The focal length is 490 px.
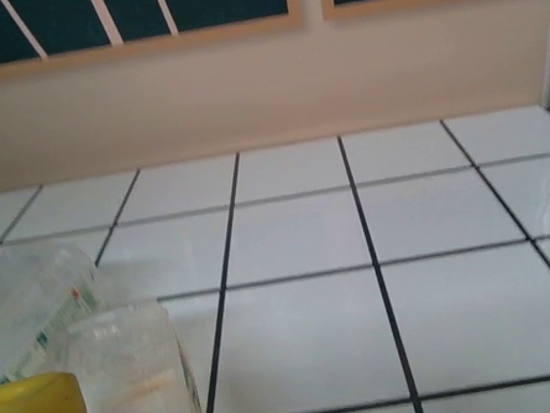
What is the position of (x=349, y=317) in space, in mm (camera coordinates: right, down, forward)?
(43, 63, 276)

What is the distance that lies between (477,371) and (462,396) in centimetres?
1.7

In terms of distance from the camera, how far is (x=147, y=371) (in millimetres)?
266

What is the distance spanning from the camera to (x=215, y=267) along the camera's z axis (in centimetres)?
33.8

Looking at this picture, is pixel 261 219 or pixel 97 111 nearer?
pixel 261 219

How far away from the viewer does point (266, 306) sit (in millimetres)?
297

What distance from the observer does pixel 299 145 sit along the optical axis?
476 millimetres

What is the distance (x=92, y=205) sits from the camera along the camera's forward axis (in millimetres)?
447

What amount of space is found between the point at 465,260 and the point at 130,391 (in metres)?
0.208

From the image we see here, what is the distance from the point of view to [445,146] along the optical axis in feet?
1.385

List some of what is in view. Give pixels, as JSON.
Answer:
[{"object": "clear bottle", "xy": [135, 408]}]

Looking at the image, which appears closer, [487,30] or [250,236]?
[250,236]

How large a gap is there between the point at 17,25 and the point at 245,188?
26.2 cm

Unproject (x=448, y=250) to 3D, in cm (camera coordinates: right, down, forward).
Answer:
(11.2, 2.8, 30.7)

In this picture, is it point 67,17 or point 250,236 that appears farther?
point 67,17

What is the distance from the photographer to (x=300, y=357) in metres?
0.259

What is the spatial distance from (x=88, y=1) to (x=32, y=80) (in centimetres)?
9.9

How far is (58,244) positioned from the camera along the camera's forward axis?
40.2 cm
